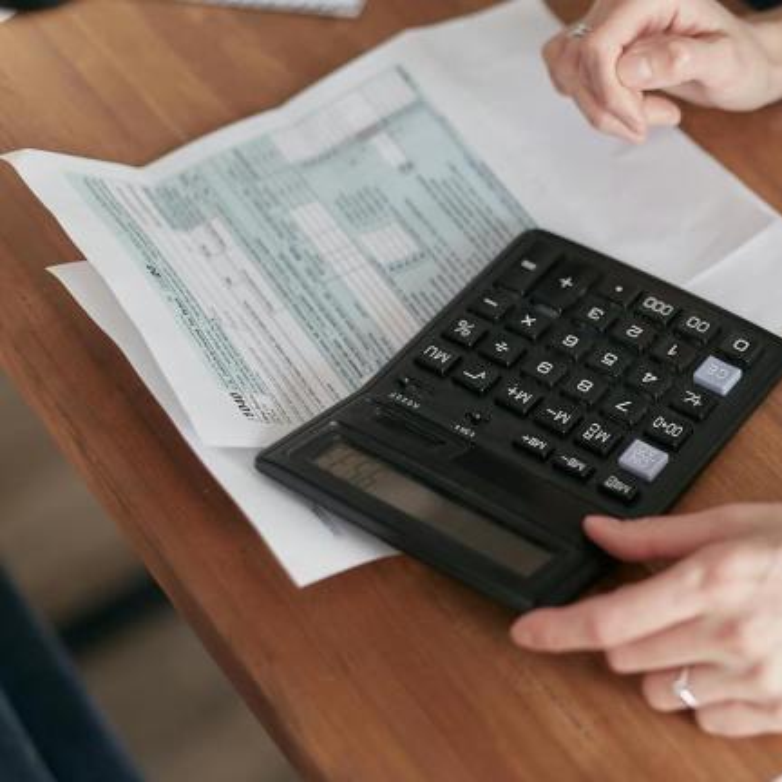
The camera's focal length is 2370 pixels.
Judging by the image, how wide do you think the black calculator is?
Approx. 15.7 centimeters.
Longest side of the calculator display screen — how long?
Approx. 11.6 centimeters.
